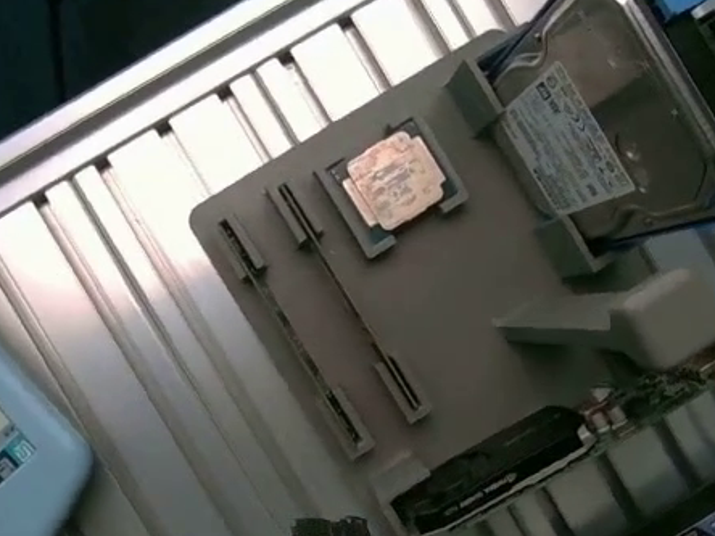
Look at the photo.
The hard drive at pixel (615, 121) lies at roughly 0.262m from the camera.
The range from the camera to the spot at (177, 272) is 0.350m.
From the viewpoint of this photo, the spot at (406, 393) is 0.328m away.
From the look of it, the spot at (624, 462) is 0.372m from the camera.
The camera sees the spot at (640, 351) at a depth of 0.233m.
The distance from the camera to the spot at (503, 132) comes out to 0.352m.
Between the spot at (503, 132) and the spot at (640, 351), the distance is 0.158m.
